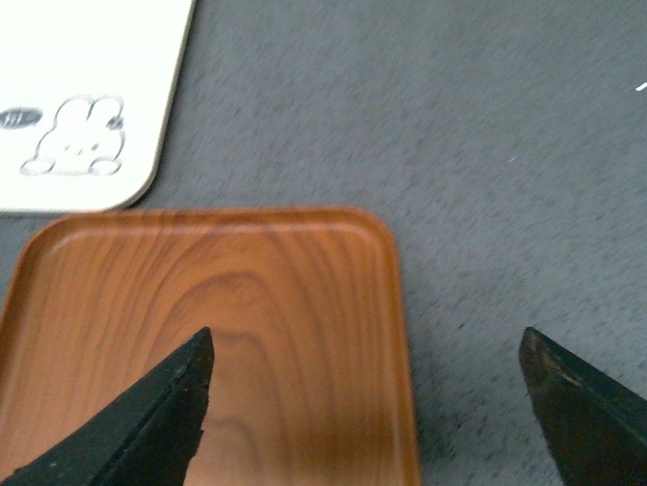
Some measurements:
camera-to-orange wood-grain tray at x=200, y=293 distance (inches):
9
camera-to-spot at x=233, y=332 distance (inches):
9
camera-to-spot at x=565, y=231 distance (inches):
10
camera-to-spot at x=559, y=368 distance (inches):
3
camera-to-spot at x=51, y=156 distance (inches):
11
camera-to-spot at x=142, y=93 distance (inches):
12
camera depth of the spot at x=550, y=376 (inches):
3
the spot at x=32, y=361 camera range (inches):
9
